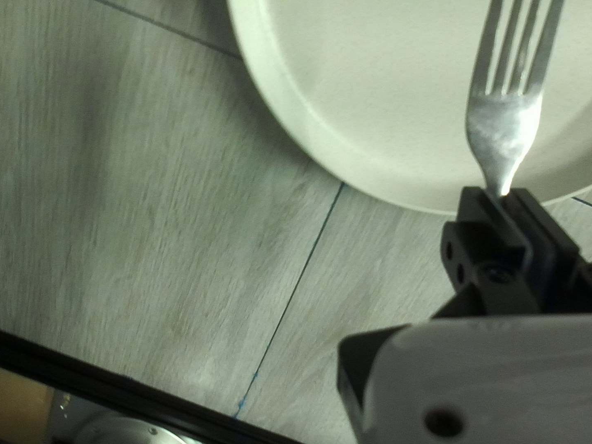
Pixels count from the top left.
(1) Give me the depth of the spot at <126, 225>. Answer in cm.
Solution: Close to 32.1 cm.
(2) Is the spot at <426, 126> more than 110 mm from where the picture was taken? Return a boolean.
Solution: true
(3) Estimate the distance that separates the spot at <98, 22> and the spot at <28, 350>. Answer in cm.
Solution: About 28.4 cm, straight-line.
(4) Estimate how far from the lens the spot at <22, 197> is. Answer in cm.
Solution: I'd estimate 32.4 cm.
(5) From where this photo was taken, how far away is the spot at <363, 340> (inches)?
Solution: Depth: 4.1 in.
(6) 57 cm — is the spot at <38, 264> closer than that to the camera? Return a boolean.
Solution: true
